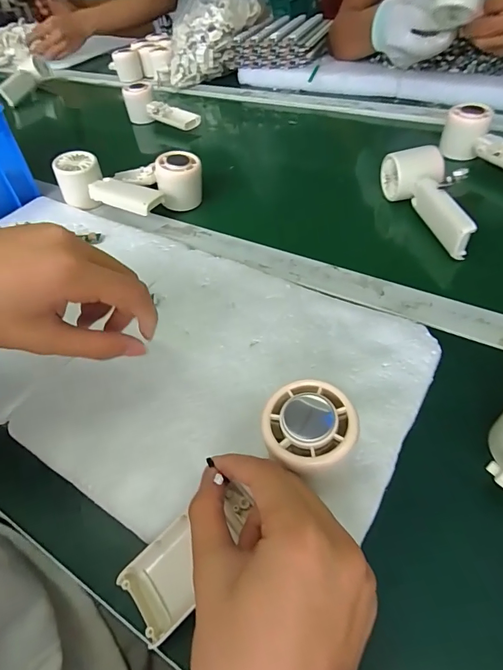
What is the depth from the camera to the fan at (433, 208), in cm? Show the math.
Edges: (402, 150), (457, 260)
Real size across the line of sight ≈ 13.6 cm
Size in the image = √((457 − 402)² + (260 − 150)²) = 123 px
Focal length ≈ 390 px
Depth = focal length × real size ÷ size in the image = 390 × 13.6 ÷ 123 = 43.1 cm
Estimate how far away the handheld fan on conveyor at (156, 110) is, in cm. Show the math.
Edges: (125, 106), (200, 116)
Real size across the line of sight ≈ 13.4 cm
Size in the image = √((200 − 125)² + (116 − 106)²) = 76 px
Depth = focal length × real size ÷ size in the image = 390 × 13.4 ÷ 76 = 68.8 cm
